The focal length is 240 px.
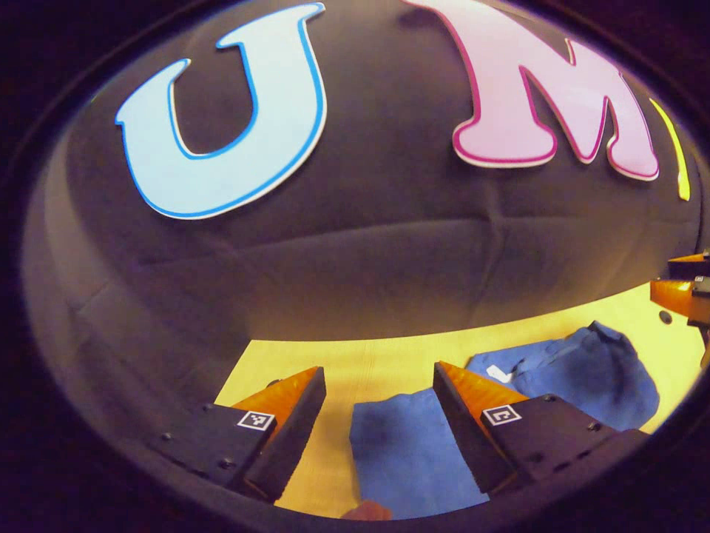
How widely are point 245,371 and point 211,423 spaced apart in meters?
0.463

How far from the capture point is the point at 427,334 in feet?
1.351

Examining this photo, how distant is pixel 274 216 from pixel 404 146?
0.155 meters

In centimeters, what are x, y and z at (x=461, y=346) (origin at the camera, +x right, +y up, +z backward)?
(18.9, -16.3, -37.3)

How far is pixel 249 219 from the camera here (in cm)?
24.8

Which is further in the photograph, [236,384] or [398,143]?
[236,384]

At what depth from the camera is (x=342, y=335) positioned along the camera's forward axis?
1.392 feet

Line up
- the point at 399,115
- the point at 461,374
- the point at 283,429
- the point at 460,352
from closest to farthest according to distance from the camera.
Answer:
the point at 283,429, the point at 461,374, the point at 399,115, the point at 460,352

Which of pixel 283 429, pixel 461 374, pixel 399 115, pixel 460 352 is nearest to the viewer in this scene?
pixel 283 429

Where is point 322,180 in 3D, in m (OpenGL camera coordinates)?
(-0.032, 0.093, -0.210)

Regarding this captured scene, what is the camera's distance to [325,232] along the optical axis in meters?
0.256

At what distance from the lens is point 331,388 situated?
37.1 cm

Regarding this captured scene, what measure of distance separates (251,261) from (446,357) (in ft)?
1.174

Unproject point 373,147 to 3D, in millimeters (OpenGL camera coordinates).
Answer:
(14, 118, -183)

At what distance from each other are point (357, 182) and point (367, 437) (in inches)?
14.92

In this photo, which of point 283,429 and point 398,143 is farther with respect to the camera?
point 398,143

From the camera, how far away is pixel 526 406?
58 millimetres

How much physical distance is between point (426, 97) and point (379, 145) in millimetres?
67

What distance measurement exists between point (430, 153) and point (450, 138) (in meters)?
0.025

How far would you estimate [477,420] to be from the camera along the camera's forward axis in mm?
65

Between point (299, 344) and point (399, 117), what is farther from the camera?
point (299, 344)

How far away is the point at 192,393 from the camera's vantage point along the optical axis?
47.3 cm

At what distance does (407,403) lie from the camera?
305mm
